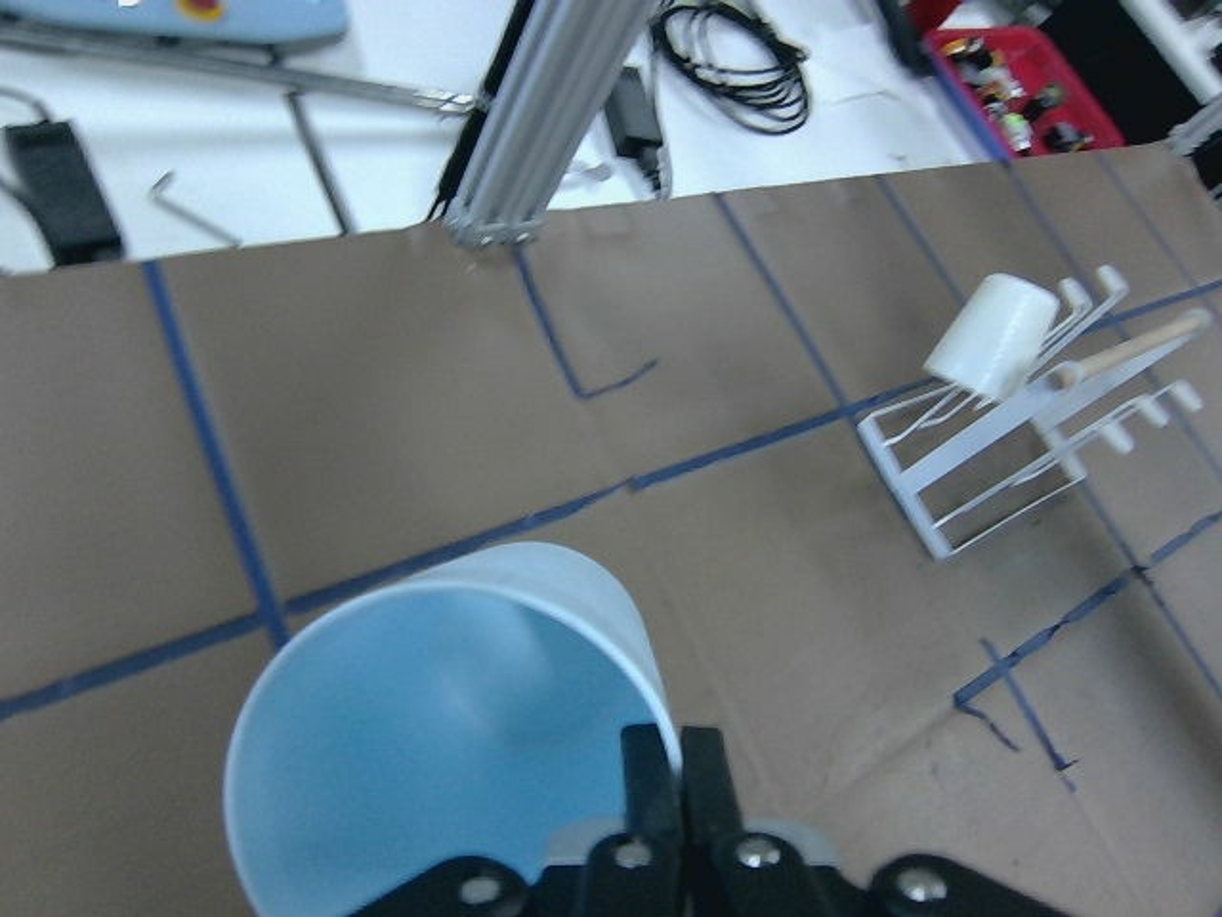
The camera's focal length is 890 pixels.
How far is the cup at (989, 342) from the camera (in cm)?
61.5
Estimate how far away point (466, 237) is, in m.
0.61
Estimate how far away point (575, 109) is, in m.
0.56
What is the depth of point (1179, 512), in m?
0.82
